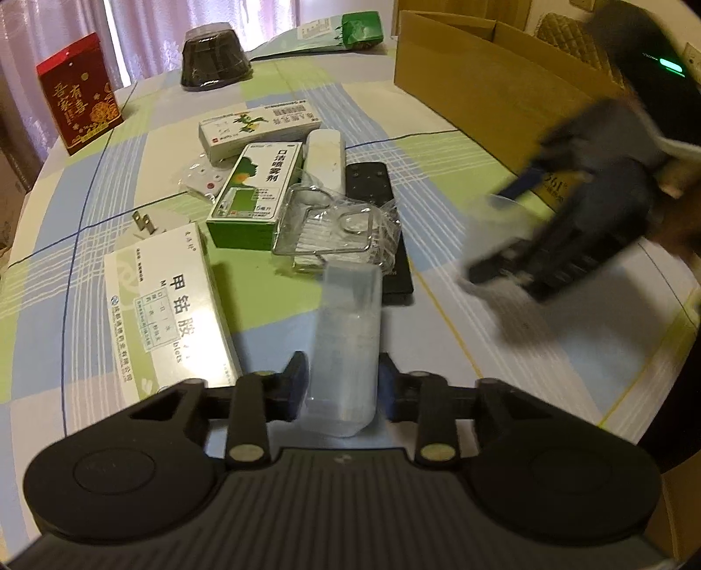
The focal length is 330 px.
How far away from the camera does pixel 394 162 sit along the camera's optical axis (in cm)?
31.9

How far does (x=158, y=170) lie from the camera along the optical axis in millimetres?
310

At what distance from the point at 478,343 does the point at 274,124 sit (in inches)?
10.69

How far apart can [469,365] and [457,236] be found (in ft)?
0.37

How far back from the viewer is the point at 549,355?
19.9 cm

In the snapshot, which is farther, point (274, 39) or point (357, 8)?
point (357, 8)

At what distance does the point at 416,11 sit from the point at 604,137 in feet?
1.20

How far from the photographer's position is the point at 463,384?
19.0cm

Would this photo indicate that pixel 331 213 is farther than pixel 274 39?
No

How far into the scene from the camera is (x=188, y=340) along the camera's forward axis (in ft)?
0.54

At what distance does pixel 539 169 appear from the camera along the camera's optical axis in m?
0.20

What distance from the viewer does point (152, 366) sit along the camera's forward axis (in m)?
0.15

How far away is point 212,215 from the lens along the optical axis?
22.8cm

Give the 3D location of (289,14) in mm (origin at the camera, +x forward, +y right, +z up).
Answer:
(1075, -236, 1167)

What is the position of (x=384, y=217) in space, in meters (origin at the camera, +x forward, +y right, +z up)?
(0.235, 0.030, 0.046)

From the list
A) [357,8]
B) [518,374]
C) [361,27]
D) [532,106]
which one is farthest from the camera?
[357,8]

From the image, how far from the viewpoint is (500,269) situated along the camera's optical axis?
18.2 cm

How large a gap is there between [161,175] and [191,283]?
20.4cm

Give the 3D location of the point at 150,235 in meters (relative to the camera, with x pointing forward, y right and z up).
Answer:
(0.218, -0.148, 0.034)

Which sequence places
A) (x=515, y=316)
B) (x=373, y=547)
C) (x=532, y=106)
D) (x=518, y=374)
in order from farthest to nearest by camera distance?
(x=532, y=106) > (x=515, y=316) > (x=518, y=374) > (x=373, y=547)

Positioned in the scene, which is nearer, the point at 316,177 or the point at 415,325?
the point at 415,325

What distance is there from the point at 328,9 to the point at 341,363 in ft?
4.81

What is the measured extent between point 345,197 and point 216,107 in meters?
0.29
